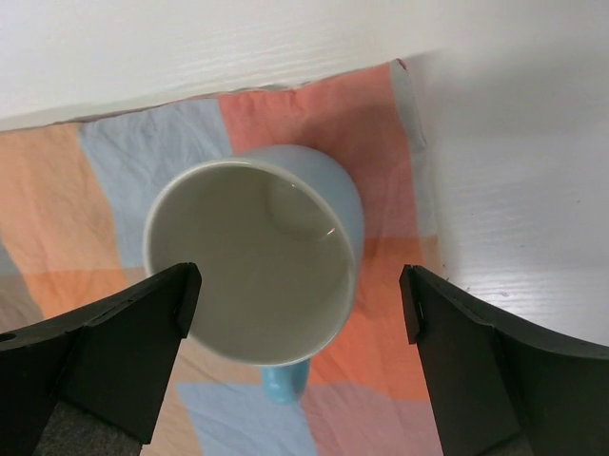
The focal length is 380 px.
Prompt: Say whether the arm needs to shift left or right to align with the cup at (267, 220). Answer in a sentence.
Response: The answer is left.

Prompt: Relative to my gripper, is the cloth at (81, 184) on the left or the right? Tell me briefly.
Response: left

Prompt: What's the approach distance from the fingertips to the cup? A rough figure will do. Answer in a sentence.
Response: It's 7 cm.

